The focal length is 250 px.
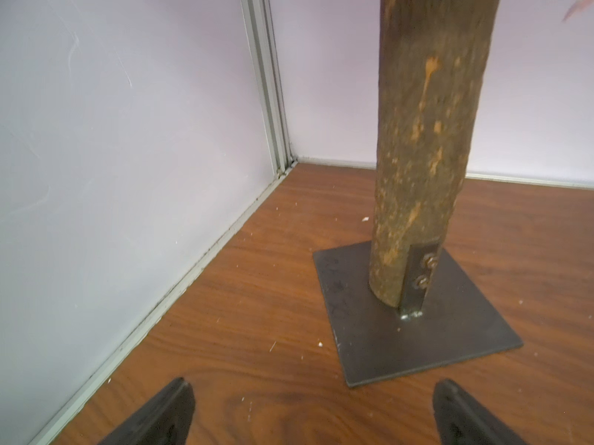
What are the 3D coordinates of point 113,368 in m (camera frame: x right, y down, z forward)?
(-0.165, 0.123, 0.225)

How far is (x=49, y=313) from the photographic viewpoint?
0.216 m

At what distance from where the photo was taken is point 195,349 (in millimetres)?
222

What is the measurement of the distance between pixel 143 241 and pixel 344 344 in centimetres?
23.4

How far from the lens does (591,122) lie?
12.48 inches

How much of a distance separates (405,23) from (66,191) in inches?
10.69

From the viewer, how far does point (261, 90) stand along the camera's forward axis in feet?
1.398

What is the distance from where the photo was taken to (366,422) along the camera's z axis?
0.530 ft

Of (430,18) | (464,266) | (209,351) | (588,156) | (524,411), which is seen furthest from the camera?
(588,156)

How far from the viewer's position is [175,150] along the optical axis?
305 mm

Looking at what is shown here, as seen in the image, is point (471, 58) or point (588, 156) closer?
point (471, 58)

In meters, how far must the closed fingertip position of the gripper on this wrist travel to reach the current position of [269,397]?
0.117

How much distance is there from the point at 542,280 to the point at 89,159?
1.413ft

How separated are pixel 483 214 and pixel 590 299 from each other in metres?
0.125

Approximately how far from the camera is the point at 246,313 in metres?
0.244

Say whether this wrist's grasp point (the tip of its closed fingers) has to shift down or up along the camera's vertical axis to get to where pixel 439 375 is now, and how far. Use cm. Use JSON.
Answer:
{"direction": "down", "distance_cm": 5.1}

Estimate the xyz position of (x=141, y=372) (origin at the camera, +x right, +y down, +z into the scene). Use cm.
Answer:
(-13.5, 12.2, 21.6)

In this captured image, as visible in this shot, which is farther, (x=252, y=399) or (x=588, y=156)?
(x=588, y=156)

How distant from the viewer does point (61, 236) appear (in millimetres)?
223

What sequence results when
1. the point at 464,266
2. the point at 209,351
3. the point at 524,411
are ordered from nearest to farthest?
the point at 524,411 < the point at 209,351 < the point at 464,266

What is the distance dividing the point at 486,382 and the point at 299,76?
465mm

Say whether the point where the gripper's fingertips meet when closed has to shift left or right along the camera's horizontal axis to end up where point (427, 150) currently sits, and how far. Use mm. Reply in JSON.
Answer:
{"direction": "right", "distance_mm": 69}

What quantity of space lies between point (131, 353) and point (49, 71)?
22.3cm

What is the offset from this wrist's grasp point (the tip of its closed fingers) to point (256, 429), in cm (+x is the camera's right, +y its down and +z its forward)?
(-3.3, 7.9, 7.7)

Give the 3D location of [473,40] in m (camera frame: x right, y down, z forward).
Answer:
(0.078, -0.075, 0.112)

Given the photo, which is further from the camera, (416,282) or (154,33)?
(154,33)

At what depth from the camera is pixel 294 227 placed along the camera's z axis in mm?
339
